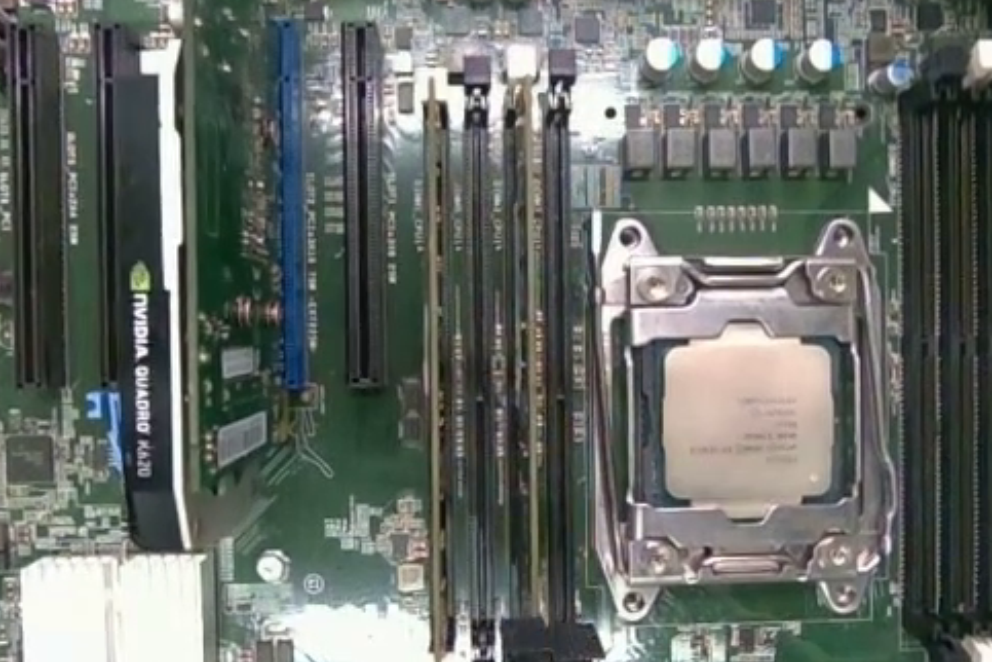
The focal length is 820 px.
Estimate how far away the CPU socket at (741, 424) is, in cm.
21.1
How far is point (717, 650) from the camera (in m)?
0.213
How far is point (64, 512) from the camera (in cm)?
20.7
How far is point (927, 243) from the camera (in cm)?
21.0
